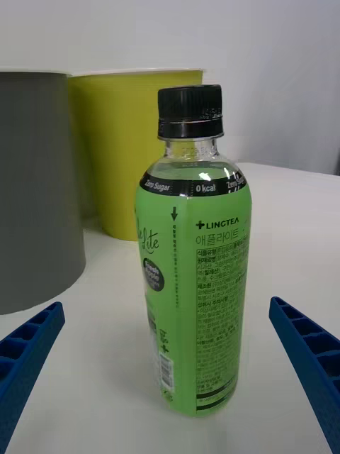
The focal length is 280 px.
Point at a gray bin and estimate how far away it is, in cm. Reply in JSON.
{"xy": [36, 192], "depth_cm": 26.2}
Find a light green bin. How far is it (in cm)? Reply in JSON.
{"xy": [135, 150], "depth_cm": 36.1}
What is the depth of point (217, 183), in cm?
12.7
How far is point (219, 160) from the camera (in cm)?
13.5
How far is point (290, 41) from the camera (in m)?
0.78
